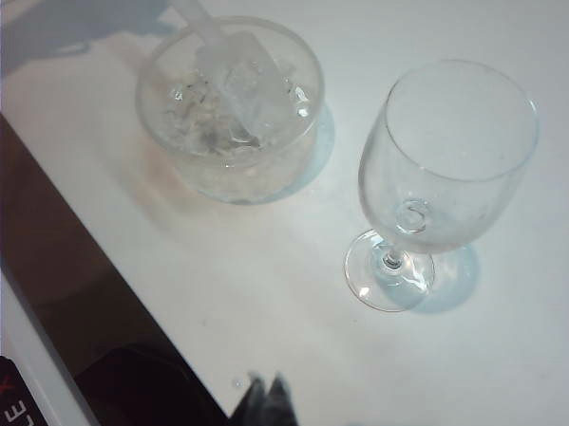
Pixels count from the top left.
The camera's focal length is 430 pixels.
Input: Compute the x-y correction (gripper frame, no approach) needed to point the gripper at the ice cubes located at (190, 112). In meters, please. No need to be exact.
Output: To center the ice cubes located at (190, 112) on the tool axis, the gripper moves 0.11 m to the left and 0.05 m down.
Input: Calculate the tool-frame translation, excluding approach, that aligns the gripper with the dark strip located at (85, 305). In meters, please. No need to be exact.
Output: Move 0.20 m to the left and 0.20 m down.
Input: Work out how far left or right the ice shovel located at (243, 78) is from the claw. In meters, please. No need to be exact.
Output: 0.06 m to the left.
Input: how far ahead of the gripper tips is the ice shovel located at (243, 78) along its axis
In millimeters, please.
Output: The ice shovel located at (243, 78): 336 mm.
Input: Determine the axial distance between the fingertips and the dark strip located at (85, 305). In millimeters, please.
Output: 233 mm in the pointing direction.
